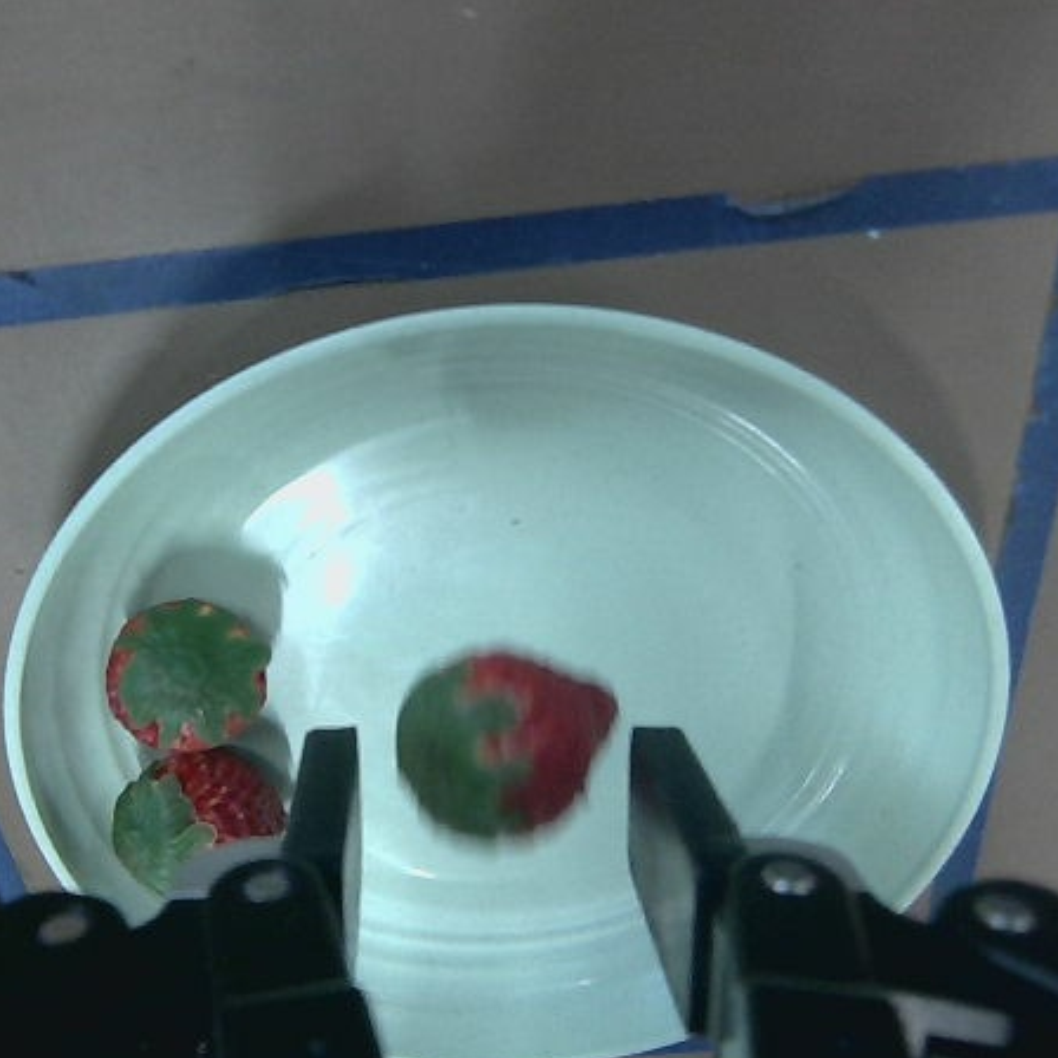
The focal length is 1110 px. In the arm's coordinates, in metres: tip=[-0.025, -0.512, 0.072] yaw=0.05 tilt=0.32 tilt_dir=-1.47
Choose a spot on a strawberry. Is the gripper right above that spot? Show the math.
Strawberry: pixel (504, 733)
Spot straight below the gripper: (499, 787)
Offset right in the image ~ 0.000 m
Offset up in the image ~ 0.009 m
Image right, in the arm's axes = (cos(yaw), sin(yaw)) = (cos(0.05), sin(0.05)) = (0.999, 0.050)
Image up, in the arm's axes = (-sin(yaw), cos(yaw)) = (-0.050, 0.999)
Move = offset right * image right + offset up * image up = 0.000 * (0.999, 0.050) + 0.009 * (-0.050, 0.999) = (0.000, 0.009) m
New position = tip + move = (-0.025, -0.512) + (0.000, 0.009) = (-0.025, -0.503) m
Distance to move = sqrt(0.000**2 + 0.009**2) = 0.009 m
Lined up (within 0.02 m)? 0.009 < 0.02, so yes
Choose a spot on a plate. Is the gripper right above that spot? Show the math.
Plate: pixel (629, 499)
Spot straight below the gripper: (499, 787)
Offset right in the image ~ 0.029 m
Offset up in the image ~ 0.011 m
Image right, in the arm's axes = (cos(yaw), sin(yaw)) = (cos(0.05), sin(0.05)) = (0.999, 0.050)
Image up, in the arm's axes = (-sin(yaw), cos(yaw)) = (-0.050, 0.999)
Move = offset right * image right + offset up * image up = 0.029 * (0.999, 0.050) + 0.011 * (-0.050, 0.999) = (0.028, 0.012) m
New position = tip + move = (-0.025, -0.512) + (0.028, 0.012) = (0.003, -0.500) m
Distance to move = sqrt(0.028**2 + 0.012**2) = 0.030 m
Lined up (within 0.02 m)? 0.030 >= 0.02, so no
